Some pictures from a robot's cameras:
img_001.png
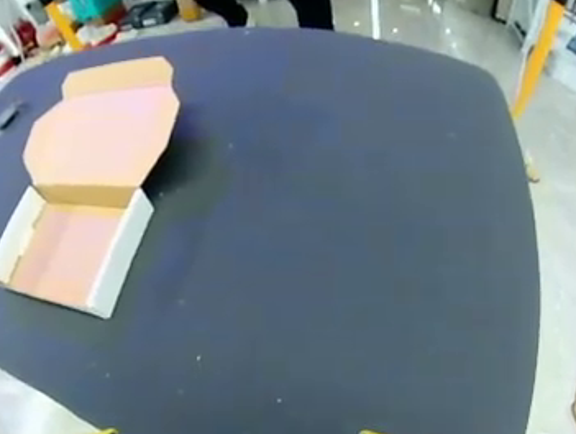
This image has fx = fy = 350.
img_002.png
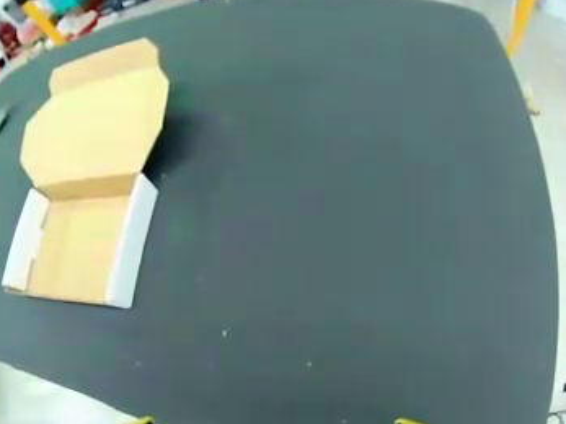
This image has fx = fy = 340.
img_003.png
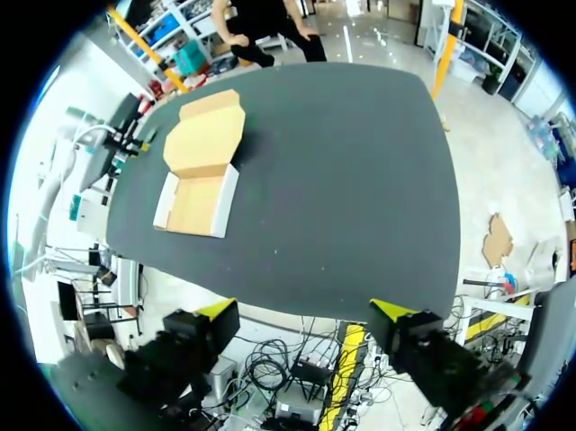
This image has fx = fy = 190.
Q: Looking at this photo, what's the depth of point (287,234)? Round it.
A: roughly 33cm
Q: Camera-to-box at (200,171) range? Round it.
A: roughly 36cm
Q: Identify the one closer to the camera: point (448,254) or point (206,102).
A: point (448,254)
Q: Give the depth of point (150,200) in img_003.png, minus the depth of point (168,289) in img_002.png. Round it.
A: 10cm
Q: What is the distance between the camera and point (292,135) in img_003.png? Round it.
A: roughly 37cm
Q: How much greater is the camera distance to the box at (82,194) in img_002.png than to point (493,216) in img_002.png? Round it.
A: roughly 7cm
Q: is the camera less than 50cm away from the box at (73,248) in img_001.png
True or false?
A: true
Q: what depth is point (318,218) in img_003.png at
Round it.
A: roughly 32cm
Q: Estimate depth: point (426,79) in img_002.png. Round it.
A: roughly 41cm
